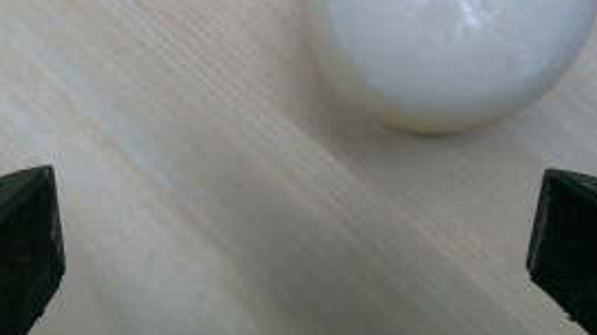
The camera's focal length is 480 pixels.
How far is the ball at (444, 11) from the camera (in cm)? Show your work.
Actual size ≈ 6.4 cm
Edges: (307, 11), (595, 11)
Apparent size = 595 - 307 = 288 px
Depth = focal length · actual size / apparent size = 480 · 6.4 / 288 = 10.7 cm
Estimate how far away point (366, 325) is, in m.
0.142
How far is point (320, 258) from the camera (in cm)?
14.4
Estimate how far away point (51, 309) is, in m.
0.152
